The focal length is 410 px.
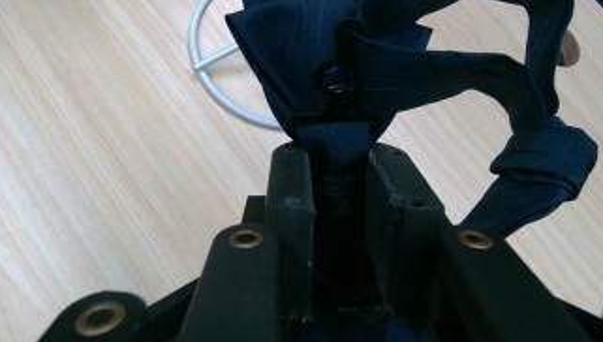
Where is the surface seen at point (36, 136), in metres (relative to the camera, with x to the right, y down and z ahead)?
(-0.160, -0.021, 0.244)

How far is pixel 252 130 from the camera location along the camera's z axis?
10.86 inches

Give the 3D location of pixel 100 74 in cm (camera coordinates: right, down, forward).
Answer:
(-13.2, -6.4, 26.4)

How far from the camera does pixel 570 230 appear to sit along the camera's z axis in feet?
1.022

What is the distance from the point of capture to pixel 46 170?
240mm

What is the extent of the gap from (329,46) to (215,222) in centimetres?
18.0

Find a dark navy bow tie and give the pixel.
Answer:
[344, 46]

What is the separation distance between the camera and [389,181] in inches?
3.37

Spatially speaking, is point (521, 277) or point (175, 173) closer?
point (521, 277)

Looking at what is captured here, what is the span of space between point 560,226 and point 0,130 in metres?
0.388

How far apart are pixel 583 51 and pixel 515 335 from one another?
1.362ft

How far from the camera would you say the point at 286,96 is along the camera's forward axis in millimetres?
102

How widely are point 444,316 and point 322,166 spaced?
0.153 ft

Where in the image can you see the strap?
(532, 66)

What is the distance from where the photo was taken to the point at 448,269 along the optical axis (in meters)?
0.069

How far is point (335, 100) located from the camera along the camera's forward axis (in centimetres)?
10.1

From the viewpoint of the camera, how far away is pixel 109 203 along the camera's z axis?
24.3 cm

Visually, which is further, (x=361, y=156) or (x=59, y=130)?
(x=59, y=130)

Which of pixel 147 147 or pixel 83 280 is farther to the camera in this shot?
pixel 147 147
